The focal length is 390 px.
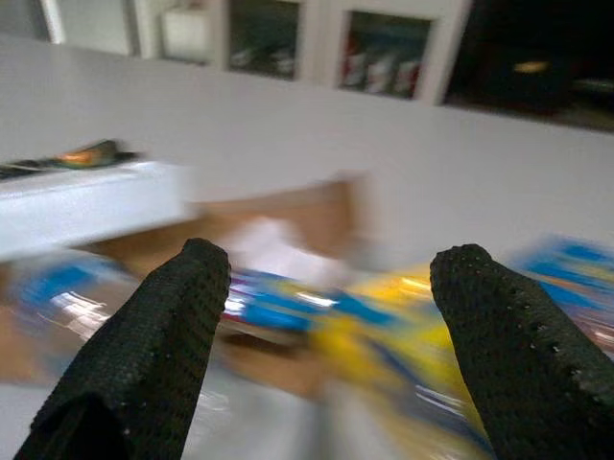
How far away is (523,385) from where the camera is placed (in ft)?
0.210

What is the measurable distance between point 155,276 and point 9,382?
15.5 cm

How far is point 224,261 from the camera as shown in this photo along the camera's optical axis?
0.101 m

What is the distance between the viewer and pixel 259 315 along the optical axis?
0.617 feet

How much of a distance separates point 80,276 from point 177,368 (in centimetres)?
13.8

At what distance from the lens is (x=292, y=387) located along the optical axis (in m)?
0.186

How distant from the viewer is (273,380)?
0.620 feet

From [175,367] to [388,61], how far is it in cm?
111.2

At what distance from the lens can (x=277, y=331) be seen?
18.6cm

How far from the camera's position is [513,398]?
0.218 ft

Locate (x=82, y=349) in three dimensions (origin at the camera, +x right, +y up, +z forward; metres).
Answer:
(-0.036, -0.020, 0.061)

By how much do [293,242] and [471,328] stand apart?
0.174m

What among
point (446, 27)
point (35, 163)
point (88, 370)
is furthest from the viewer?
point (446, 27)

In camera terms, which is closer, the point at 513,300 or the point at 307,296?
the point at 513,300

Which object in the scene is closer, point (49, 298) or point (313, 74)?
point (49, 298)

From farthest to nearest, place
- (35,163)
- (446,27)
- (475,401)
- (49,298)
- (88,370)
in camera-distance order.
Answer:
1. (446,27)
2. (35,163)
3. (49,298)
4. (475,401)
5. (88,370)

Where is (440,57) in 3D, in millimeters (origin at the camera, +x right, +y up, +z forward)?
(343, 432, 977)

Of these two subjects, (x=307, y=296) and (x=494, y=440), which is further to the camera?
(x=307, y=296)

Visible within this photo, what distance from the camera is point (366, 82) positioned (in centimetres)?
108.3

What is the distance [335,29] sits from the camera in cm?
101.1

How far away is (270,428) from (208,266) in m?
0.115

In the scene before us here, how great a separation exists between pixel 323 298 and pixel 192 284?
11.6cm

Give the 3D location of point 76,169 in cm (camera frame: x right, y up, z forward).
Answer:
(-18.5, 4.6, 30.9)
